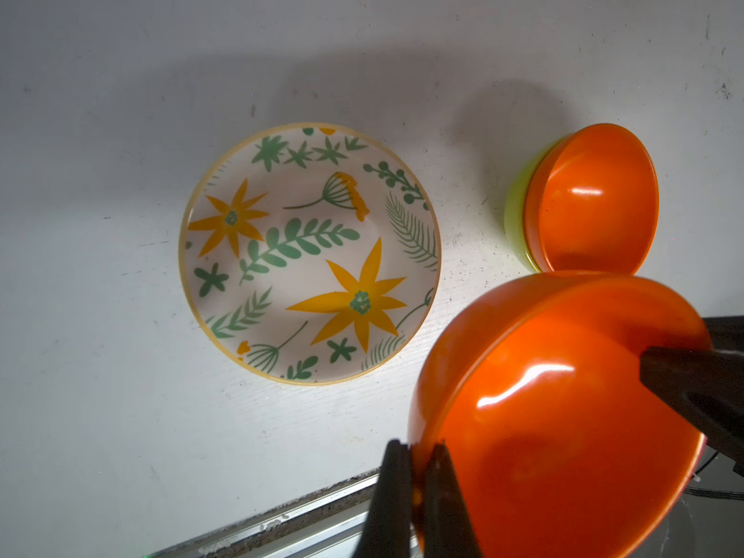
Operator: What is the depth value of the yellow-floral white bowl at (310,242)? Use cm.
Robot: Looks like 19.6 cm.
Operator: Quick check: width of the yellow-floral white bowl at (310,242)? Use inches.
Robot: Close to 4.8 in.
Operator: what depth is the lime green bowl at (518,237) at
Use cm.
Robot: Depth: 24.4 cm.
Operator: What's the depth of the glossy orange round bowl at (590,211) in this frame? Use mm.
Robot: Looks like 268 mm.
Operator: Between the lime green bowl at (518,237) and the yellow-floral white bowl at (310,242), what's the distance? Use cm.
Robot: Around 15.1 cm, point to point.
